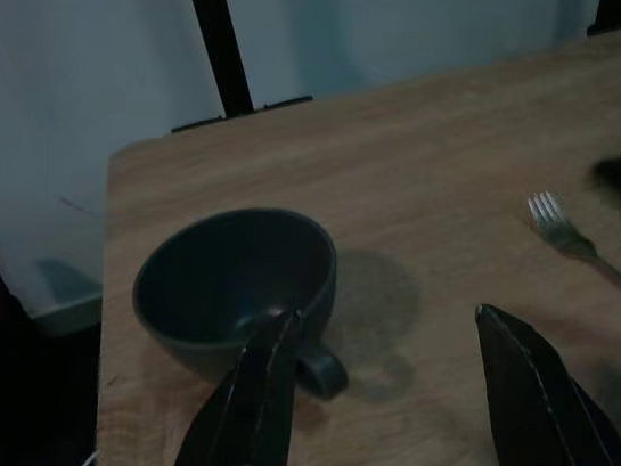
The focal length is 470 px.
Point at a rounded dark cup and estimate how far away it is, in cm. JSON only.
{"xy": [239, 268], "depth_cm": 26.1}
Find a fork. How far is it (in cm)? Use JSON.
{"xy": [554, 225], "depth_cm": 31.8}
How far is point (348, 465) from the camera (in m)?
0.207
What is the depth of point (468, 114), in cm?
45.9
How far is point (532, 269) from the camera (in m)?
0.289
